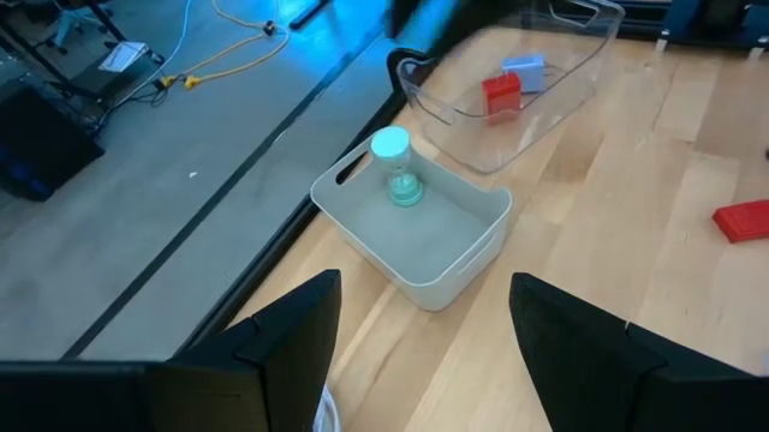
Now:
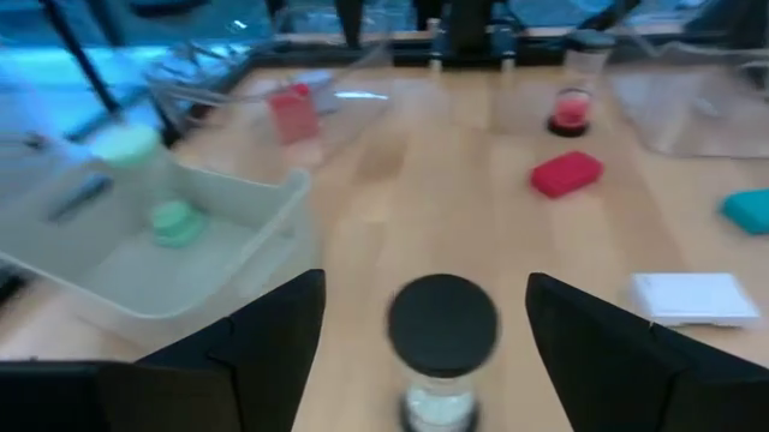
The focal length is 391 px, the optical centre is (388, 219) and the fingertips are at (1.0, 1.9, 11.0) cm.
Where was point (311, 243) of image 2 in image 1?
[501, 234]
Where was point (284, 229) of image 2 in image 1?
[487, 238]
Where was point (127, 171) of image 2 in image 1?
[388, 161]
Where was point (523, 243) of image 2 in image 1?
[681, 281]
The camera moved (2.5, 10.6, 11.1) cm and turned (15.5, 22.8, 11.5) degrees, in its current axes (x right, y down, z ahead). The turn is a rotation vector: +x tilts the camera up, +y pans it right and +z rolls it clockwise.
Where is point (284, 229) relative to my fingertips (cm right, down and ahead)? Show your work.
Match in image 1: (487, 238)
Lens distortion: small
Corrected for the turn = (487, 238) rotated by (-15.5, -22.8, -11.5) degrees = (343, 342)
Parallax in y = 342 - 229 = 113 px
Pixels from centre = 342 - 219 = 123 px
Depth = (focal length × move down - pixels from centre × move ahead) / parallax = (391 × 10.6 - 123 × 11.1) / 113 = (4144.6 - 1365.3) / 113 = 2779.3 / 113 = 24.6 cm
Right of the camera = (x - centre x) × depth / focal length = (284 - 388) × 24.6 / 391 = -6.5 cm
Down from the camera = (y - centre y) × depth / focal length = (229 - 219) × 24.6 / 391 = 0.6 cm
From the fingertips = (right, down, depth) - fingertips = (-6.5, 0.6, 24.6) - (1.0, 1.9, 11.0) = (-7.5, -1.3, 13.6) cm
If I closed now, would that point be between the fingertips? no
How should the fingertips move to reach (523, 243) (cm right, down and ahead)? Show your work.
Match in image 1: (681, 281)
Lens distortion: small
Corrected for the turn = (681, 281) rotated by (-15.5, -22.8, -11.5) degrees = (510, 335)
Parallax in y = 335 - 243 = 92 px
Pixels from centre = 335 - 219 = 116 px
Depth = (focal length × move down - pixels from centre × move ahead) / parallax = (391 × 10.6 - 116 × 11.1) / 92 = (4144.6 - 1287.6) / 92 = 2857 / 92 = 31.1 cm
Right of the camera = (x - centre x) × depth / focal length = (523 - 388) × 31.1 / 391 = 10.7 cm
Down from the camera = (y - centre y) × depth / focal length = (243 - 219) × 31.1 / 391 = 1.9 cm
From the fingertips = (right, down, depth) - fingertips = (10.7, 1.9, 31.1) - (1.0, 1.9, 11.0) = (9.7, 0.0, 20.1) cm
If I closed now, would that point be between the fingertips? no
